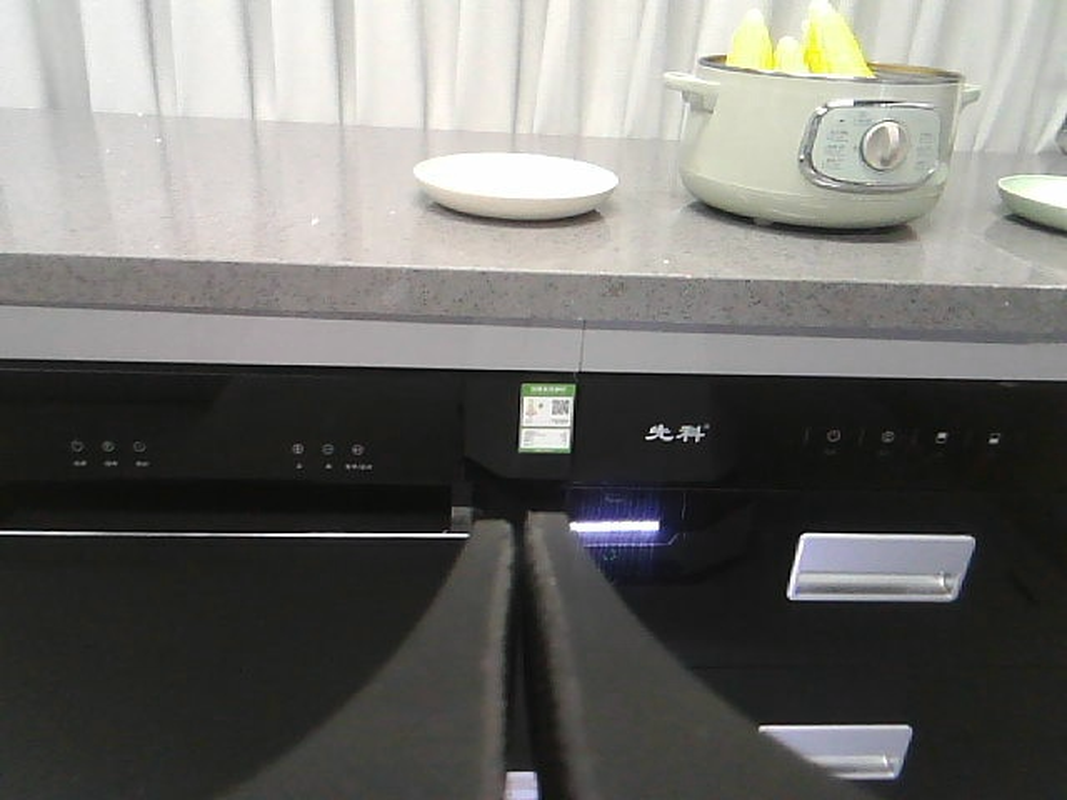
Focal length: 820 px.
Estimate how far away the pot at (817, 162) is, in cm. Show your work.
True size: about 12.3 cm
Opposite edges: (814, 225), (822, 75)
Size in pixels = sqrt((822 - 814)^2 + (225 - 75)^2) = 150 px
Depth = focal length * true size / size in pixels = 820 * 12.3 / 150 = 67.2 cm
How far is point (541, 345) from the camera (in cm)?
64.9
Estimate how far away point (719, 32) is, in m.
1.14
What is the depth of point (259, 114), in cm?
118.3
